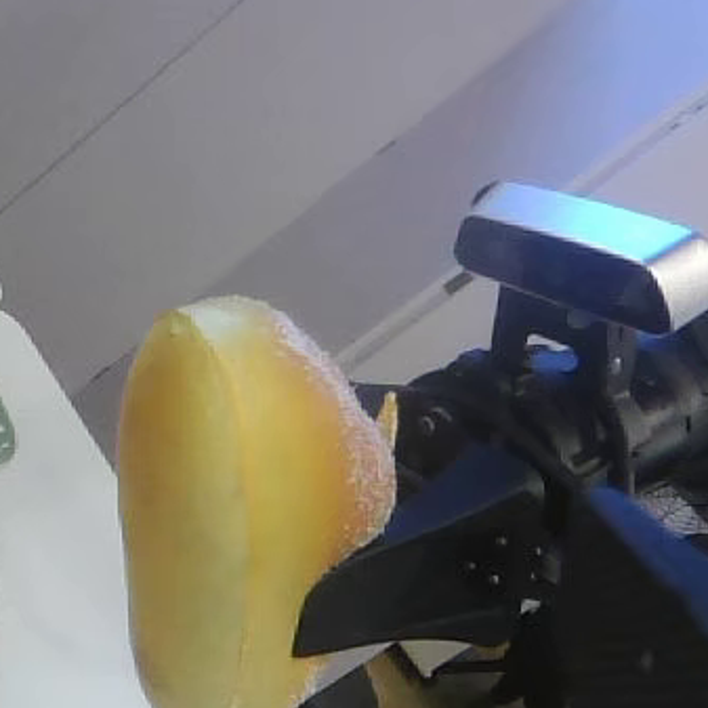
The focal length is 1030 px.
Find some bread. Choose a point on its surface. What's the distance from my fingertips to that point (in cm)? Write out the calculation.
Where the fingertips would meet: pixel (275, 563), depth ~ 12.0 cm
Bread: pixel (257, 471), depth ~ 25.2 cm
Forward = object depth - fingertip depth = 25.2 - 12.0 = 13.2 cm
Right of the fingertips ~ -0.2 cm
Down from the fingertips ~ 1.2 cm
Total distance = sqrt(forward**2 + right**2 + down**2) = sqrt(13.2**2 + (-0.2)**2 + 1.2**2) = 13.3 cm
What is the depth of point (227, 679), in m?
0.260
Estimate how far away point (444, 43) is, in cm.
173.3
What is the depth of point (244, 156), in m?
1.836
